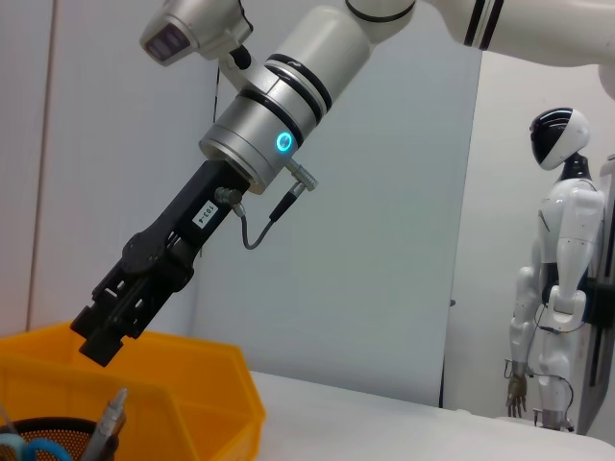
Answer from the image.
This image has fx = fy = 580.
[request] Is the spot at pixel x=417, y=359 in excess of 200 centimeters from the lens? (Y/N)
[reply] N
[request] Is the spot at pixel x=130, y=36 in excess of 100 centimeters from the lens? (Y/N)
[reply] N
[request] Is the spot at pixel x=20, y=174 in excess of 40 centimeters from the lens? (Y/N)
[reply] Y
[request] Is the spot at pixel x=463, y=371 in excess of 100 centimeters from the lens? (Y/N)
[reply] Y
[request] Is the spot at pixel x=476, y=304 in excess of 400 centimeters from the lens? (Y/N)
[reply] N
